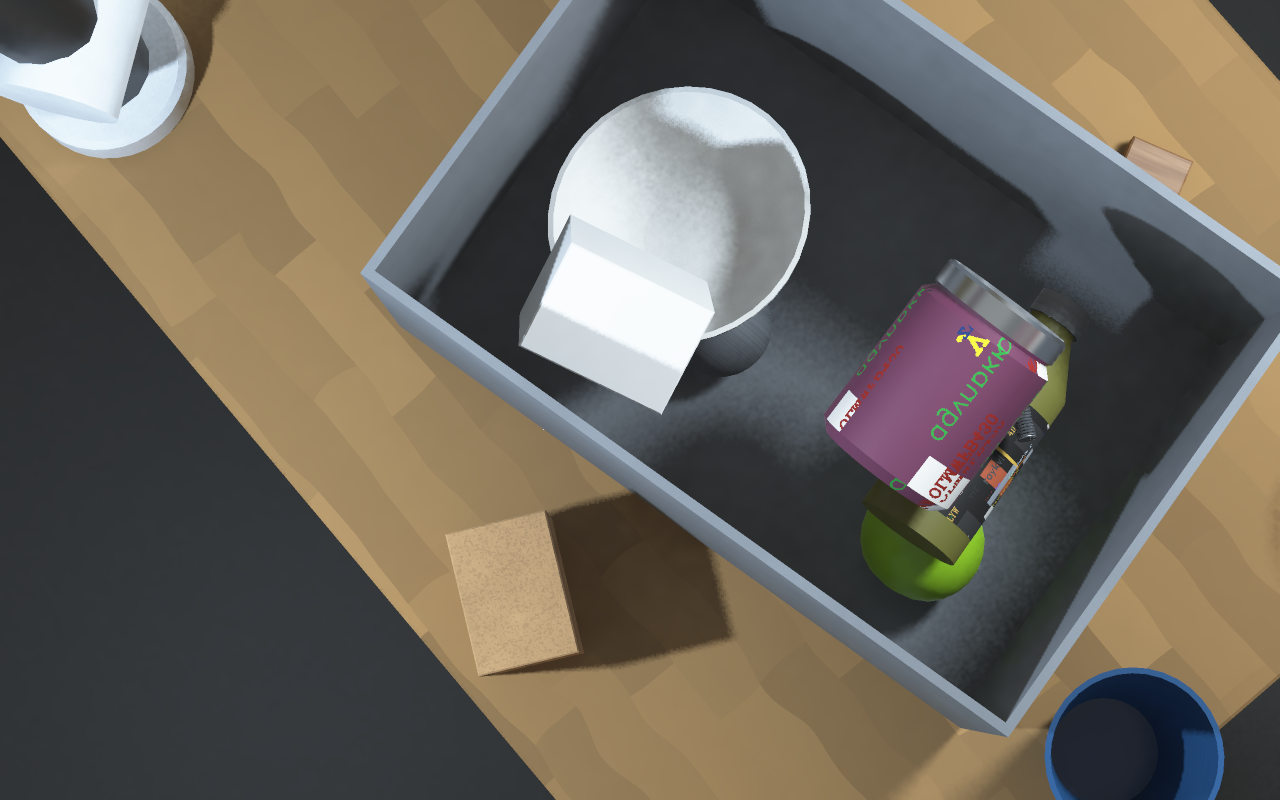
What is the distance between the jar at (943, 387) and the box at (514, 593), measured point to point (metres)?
Approximately 0.26 m
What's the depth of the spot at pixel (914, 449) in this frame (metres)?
Approximately 1.43 m
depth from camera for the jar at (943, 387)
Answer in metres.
Approximately 1.42 m
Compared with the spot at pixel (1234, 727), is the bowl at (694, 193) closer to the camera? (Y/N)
Y
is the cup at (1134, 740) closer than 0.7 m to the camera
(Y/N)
N
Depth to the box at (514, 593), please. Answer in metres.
Approximately 1.53 m
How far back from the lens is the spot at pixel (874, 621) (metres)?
Approximately 1.62 m
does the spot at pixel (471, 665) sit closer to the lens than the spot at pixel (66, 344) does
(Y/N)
Y
